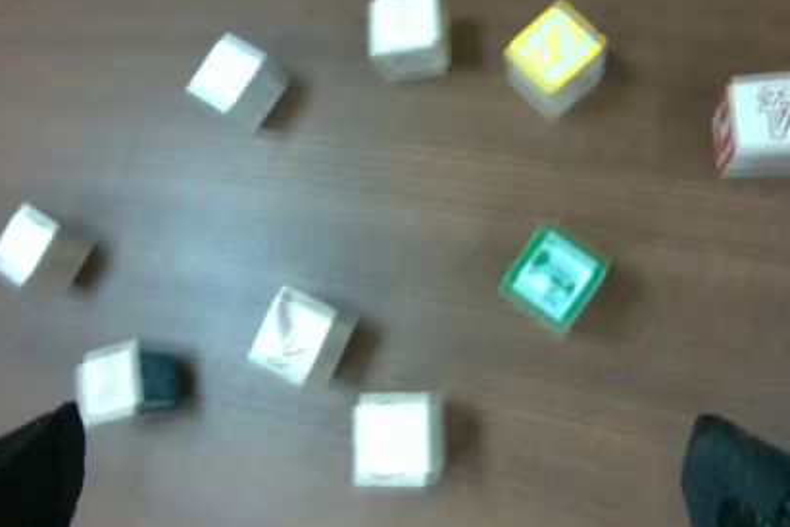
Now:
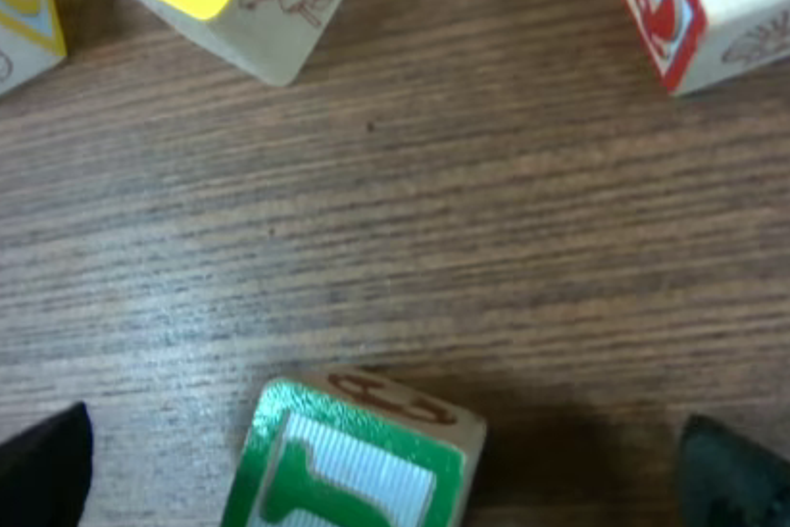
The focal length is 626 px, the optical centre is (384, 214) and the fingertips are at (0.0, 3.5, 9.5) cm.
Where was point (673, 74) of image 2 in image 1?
[720, 169]
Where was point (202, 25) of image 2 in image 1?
[541, 94]
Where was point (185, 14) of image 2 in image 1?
[539, 87]
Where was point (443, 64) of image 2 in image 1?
[628, 133]
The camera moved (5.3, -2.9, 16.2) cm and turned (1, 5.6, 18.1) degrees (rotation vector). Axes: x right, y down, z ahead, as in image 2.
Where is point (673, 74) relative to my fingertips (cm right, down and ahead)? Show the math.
In image 1: (720, 169)
Lens distortion: too large to triangulate
Depth ≈ 10.3 cm
Right of the camera = (x - centre x) * depth / focal length = (673 - 384) * 10.3 / 626 = 4.8 cm
Down from the camera = (y - centre y) * depth / focal length = (74 - 214) * 10.3 / 626 = -2.3 cm
From the fingertips = (right, down, depth) - fingertips = (4.8, -2.3, 10.3) - (0.0, 3.5, 9.5) = (4.8, -5.8, 0.8) cm
Is that point where the fingertips would close? no
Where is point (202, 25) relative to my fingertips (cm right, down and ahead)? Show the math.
In image 1: (541, 94)
Lens distortion: small
Without the rotation = (541, 94) rotated by (-1, -5.6, -18.1) degrees = (436, 75)
Disparity in x = 436 - 202 = 234 px
Pixels from centre = 436 - 384 = 52 px
Depth = (focal length * move right - pixels from centre * move ahead) / disparity = (626 * 5.3 - 52 * 16.2) / 234 = (3317.8 - 842.4) / 234 = 2475.4 / 234 = 10.6 cm
Right of the camera = (x - centre x) * depth / focal length = (202 - 384) * 10.6 / 626 = -3.1 cm
Down from the camera = (y - centre y) * depth / focal length = (25 - 214) * 10.6 / 626 = -3.2 cm
From the fingertips = (right, down, depth) - fingertips = (-3.1, -3.2, 10.6) - (0.0, 3.5, 9.5) = (-3.1, -6.7, 1.1) cm
Is that point where the fingertips would close? no
